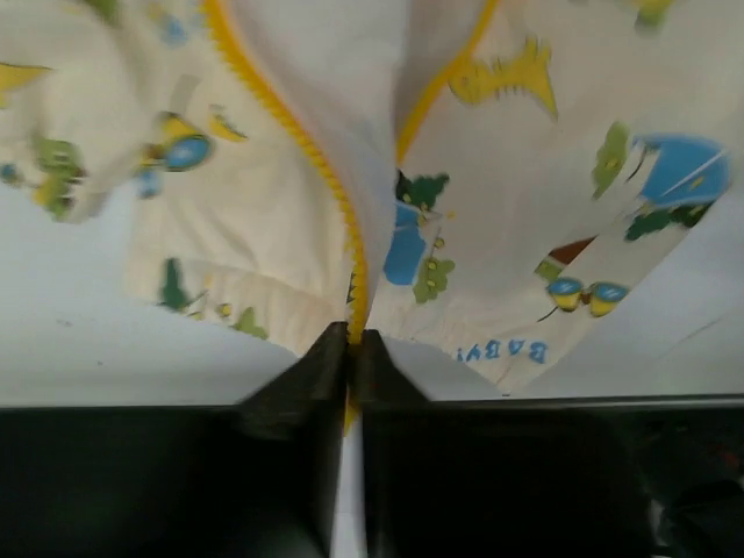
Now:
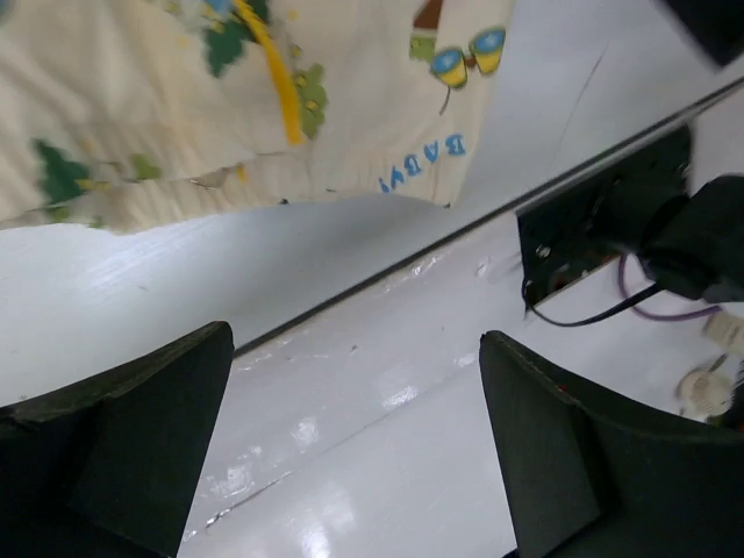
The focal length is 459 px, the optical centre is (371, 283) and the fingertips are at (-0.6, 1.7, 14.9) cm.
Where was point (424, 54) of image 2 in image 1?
[548, 275]
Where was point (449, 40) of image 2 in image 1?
[575, 274]
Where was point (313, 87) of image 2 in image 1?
[438, 273]
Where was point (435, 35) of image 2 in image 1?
[564, 267]
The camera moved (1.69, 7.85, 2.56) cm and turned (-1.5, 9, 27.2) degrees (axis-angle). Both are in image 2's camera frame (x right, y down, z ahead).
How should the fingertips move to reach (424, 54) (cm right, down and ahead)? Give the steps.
In image 1: (548, 275)
Lens distortion: small
Without the rotation = (548, 275) rotated by (1.5, -9, -27.2) degrees = (448, 204)
Parallax in y = 204 - 54 = 150 px
Pixels from centre = 204 - 283 = -79 px
Depth = (focal length × move down - pixels from centre × move ahead) / parallax = (459 × 7.85 - (-79) × 2.56) / 150 = (3603.15 - (-202.24)) / 150 = 3805.39 / 150 = 25.4 cm
Right of the camera ≈ 2.9 cm
Down from the camera ≈ -12.9 cm
Offset = (right, down, depth) - fingertips = (2.9, -12.9, 25.4) - (-0.6, 1.7, 14.9) = (3.5, -14.6, 10.5) cm
Between the fingers? no
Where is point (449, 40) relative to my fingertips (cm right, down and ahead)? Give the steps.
In image 1: (575, 274)
Lens distortion: small
Without the rotation = (575, 274) rotated by (1.5, -9, -27.2) degrees = (469, 192)
Parallax in y = 192 - 40 = 152 px
Pixels from centre = 192 - 283 = -91 px
Depth = (focal length × move down - pixels from centre × move ahead) / parallax = (459 × 7.85 - (-91) × 2.56) / 152 = (3603.15 - (-232.96)) / 152 = 3836.11 / 152 = 25.2 cm
Right of the camera ≈ 4.3 cm
Down from the camera ≈ -13.5 cm
Offset = (right, down, depth) - fingertips = (4.3, -13.5, 25.2) - (-0.6, 1.7, 14.9) = (4.9, -15.2, 10.3) cm
Between the fingers? no
